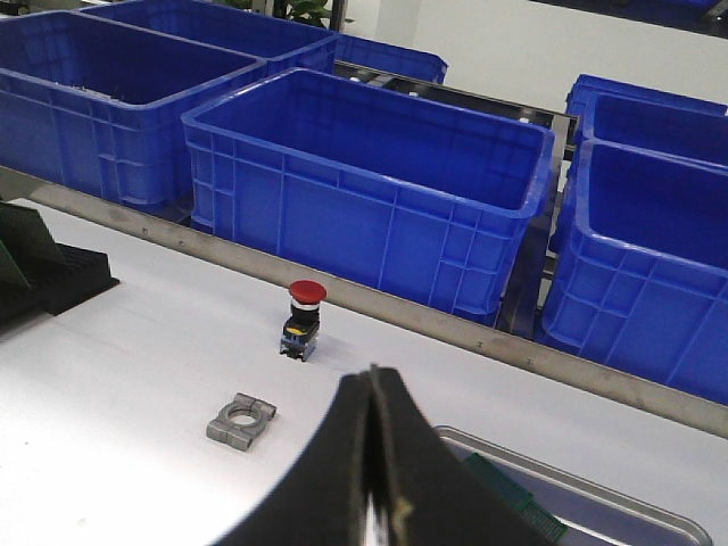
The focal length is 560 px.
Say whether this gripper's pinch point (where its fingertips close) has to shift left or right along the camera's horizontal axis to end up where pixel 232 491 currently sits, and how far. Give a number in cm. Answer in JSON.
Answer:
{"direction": "left", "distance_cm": 10.1}

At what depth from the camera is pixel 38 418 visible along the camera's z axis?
447 millimetres

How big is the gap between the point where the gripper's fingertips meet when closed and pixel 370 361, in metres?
0.484

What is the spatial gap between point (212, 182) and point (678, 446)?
58.5 centimetres

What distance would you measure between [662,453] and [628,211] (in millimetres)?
348

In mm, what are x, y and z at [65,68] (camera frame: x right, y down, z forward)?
(-550, -349, 1020)

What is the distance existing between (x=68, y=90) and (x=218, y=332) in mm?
368

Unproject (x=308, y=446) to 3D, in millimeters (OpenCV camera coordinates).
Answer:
(-9, 28, 86)

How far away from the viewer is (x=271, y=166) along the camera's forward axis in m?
0.642

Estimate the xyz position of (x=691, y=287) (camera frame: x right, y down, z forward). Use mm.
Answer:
(297, 24, 518)

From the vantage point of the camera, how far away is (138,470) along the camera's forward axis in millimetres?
418

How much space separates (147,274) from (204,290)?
7.4 centimetres

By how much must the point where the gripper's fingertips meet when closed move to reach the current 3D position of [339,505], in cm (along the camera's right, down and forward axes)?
(-0.4, -0.1, -4.8)

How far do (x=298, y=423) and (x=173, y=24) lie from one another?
1075 millimetres

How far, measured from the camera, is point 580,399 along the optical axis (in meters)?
0.597

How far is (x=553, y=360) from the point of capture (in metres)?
0.614

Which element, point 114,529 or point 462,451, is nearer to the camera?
point 114,529

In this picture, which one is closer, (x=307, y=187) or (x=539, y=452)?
(x=539, y=452)

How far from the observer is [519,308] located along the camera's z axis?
2.179 feet

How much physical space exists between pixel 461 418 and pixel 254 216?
0.345m

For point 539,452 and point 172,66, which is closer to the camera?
point 539,452

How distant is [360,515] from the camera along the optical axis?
2.68 inches

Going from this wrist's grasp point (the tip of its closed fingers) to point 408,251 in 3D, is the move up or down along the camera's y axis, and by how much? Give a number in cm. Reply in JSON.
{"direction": "up", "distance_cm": 4.2}

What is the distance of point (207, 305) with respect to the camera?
63.9 centimetres

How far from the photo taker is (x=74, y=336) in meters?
0.547

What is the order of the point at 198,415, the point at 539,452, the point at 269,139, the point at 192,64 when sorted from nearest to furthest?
the point at 198,415 < the point at 539,452 < the point at 269,139 < the point at 192,64

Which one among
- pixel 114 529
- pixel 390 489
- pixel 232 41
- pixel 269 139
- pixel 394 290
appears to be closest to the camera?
pixel 390 489
